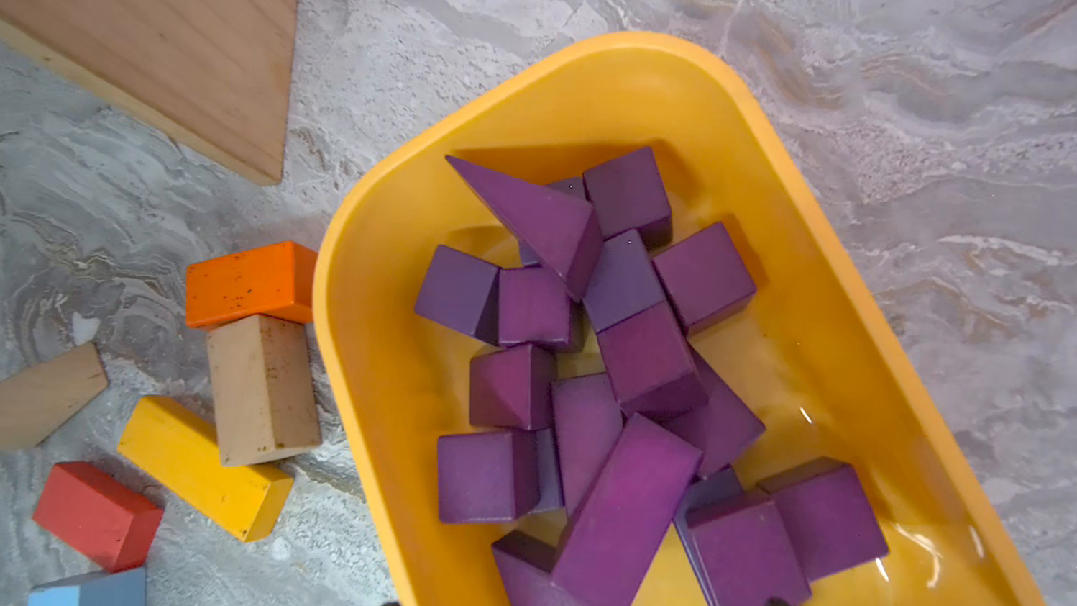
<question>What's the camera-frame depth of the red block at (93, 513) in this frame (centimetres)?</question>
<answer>24.2 centimetres</answer>
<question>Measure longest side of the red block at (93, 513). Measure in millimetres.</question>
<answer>64 millimetres</answer>
